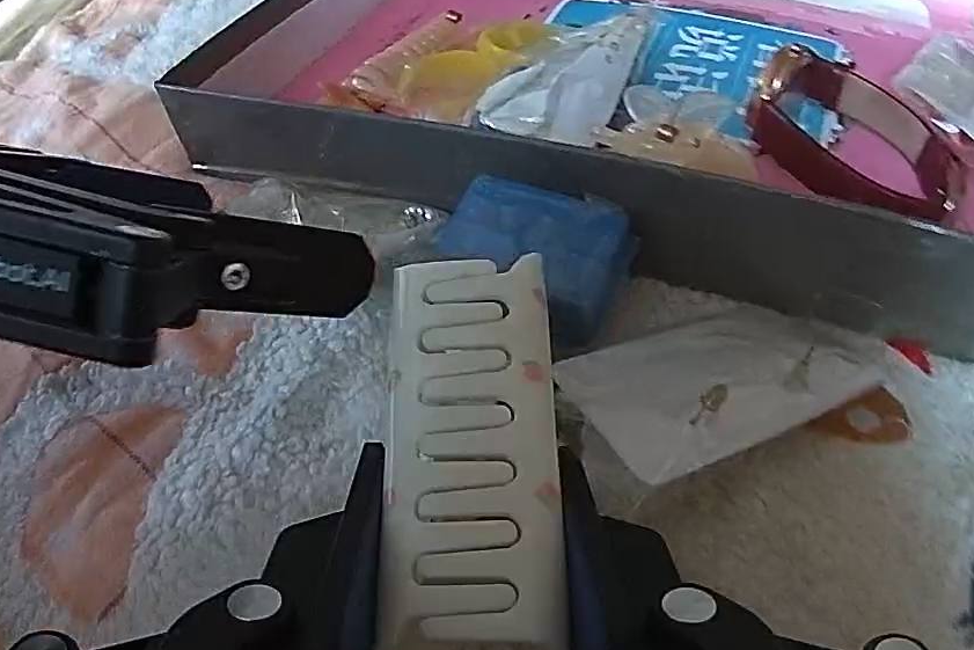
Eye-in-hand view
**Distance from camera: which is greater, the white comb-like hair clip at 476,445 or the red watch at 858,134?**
red watch

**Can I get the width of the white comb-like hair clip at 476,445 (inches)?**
1

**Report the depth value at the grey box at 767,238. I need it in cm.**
15

